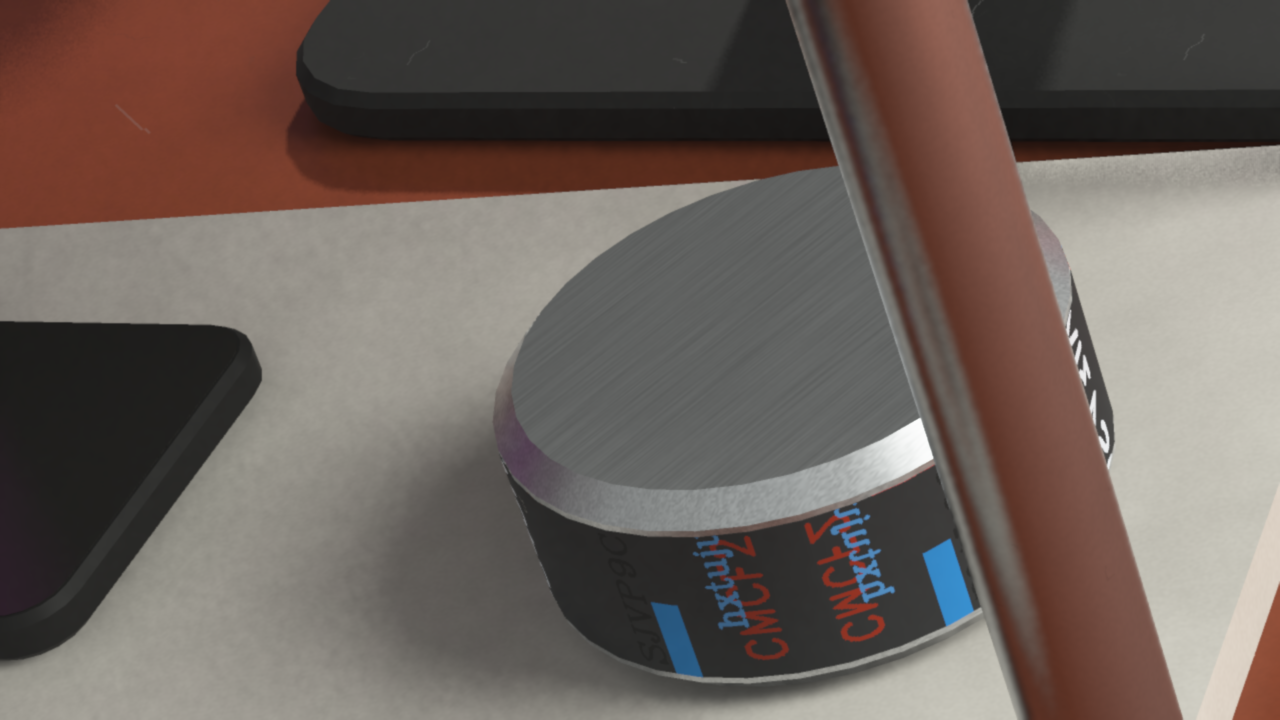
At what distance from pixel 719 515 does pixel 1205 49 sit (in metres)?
0.163

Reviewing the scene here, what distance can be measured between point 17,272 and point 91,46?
91 millimetres

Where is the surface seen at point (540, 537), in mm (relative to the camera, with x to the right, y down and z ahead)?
(-14, 25, 763)

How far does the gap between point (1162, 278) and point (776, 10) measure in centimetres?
12.2

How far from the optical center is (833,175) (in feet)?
2.602

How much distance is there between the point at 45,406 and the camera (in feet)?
2.811

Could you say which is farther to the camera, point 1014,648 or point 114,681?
point 114,681

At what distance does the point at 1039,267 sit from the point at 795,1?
0.048 m

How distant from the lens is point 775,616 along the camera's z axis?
742 mm

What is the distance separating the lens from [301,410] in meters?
0.850

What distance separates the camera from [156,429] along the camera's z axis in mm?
841

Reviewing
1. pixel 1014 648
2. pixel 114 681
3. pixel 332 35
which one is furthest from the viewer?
pixel 332 35

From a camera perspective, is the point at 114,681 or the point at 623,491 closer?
the point at 623,491

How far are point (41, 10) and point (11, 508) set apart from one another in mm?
195

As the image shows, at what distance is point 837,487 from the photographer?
732 millimetres

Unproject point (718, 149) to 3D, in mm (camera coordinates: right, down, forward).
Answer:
(13, -35, 897)

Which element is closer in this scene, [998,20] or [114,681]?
[114,681]

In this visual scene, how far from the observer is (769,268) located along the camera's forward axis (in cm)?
77.7

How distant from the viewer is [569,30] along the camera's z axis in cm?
92.4

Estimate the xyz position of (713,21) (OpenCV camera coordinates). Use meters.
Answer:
(0.012, -0.057, 0.912)

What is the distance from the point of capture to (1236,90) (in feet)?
2.778

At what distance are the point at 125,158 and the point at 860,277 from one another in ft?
0.729

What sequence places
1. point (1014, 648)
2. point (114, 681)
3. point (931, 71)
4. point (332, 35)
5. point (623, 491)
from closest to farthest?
point (931, 71), point (1014, 648), point (623, 491), point (114, 681), point (332, 35)
